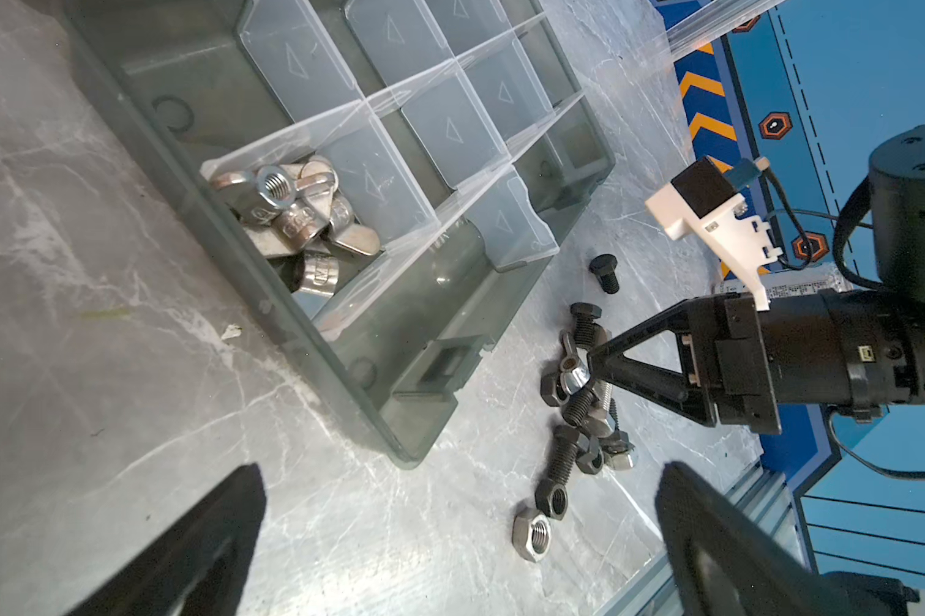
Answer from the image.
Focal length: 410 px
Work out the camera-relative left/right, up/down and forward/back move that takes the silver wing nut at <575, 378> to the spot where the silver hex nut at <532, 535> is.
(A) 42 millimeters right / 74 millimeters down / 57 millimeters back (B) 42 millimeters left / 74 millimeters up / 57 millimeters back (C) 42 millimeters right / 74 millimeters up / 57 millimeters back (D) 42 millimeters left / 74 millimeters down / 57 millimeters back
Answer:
(D) 42 millimeters left / 74 millimeters down / 57 millimeters back
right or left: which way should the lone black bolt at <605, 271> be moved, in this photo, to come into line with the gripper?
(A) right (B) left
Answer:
(B) left
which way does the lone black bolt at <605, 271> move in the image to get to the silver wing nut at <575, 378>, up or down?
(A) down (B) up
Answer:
(A) down
